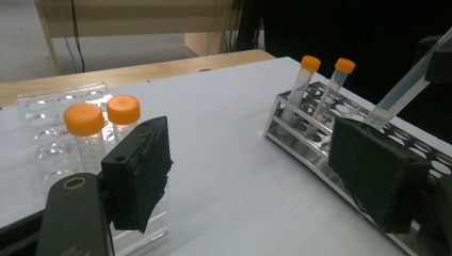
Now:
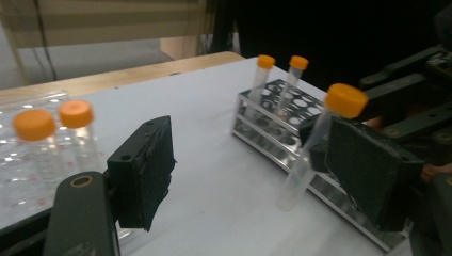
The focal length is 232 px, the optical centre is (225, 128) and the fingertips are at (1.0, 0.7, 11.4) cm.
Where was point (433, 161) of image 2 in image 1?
out of view
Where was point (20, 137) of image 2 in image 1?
[69, 131]
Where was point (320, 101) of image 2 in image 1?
[364, 109]
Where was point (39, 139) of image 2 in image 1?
[89, 134]
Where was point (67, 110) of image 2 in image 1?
[115, 105]
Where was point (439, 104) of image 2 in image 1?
out of view
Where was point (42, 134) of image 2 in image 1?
[91, 130]
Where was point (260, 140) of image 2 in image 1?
[294, 144]
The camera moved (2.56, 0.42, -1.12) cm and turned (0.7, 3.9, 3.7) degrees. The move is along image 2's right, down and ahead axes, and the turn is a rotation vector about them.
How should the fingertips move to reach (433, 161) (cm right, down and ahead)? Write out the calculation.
Same point in image 1: out of view, so can't triangulate
Estimated depth ≈ 13.0 cm
Right of the camera = (x − centre x) × depth ÷ focal length = (433 − 225) × 13.0 ÷ 232 = 11.7 cm
Down from the camera = (y − centre y) × depth ÷ focal length = (161 − 128) × 13.0 ÷ 232 = 1.8 cm
From the fingertips = (right, down, depth) − fingertips = (11.7, 1.8, 13.0) − (1.0, 0.7, 11.4) = (10.7, 1.1, 1.6) cm
Between the fingers? no
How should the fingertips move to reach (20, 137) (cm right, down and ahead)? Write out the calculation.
Same point in image 1: (69, 131)
Lens distortion: small
Without the rotation = (69, 131) rotated by (-0.7, -3.9, -3.7) degrees = (46, 145)
Parallax in x = 46 − 20 = 26 px
Pixels from centre = 46 − 225 = -179 px
Depth = (focal length × move right − pixels from centre × move ahead) ÷ parallax = (232 × 2.56 − (-179) × (-1.12)) ÷ 26 = (593.92 − 200.48) ÷ 26 = 393.44 ÷ 26 = 15.1 cm
Right of the camera ≈ -13.5 cm
Down from the camera ≈ 0.6 cm
From the fingertips = (right, down, depth) − fingertips = (-13.5, 0.6, 15.1) − (1.0, 0.7, 11.4) = (-14.5, -0.1, 3.7) cm
Between the fingers? no
